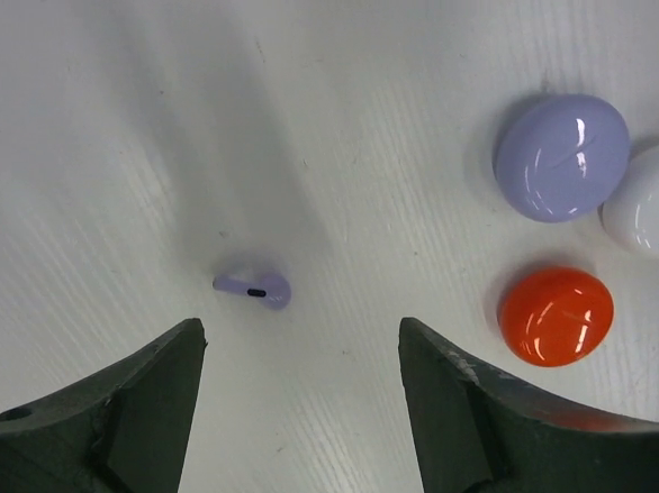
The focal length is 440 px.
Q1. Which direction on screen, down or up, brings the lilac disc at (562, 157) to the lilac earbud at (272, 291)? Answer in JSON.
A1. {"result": "down"}

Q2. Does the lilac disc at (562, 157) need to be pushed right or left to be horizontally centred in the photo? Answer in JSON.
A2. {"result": "left"}

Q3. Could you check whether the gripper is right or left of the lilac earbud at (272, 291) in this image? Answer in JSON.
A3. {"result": "right"}

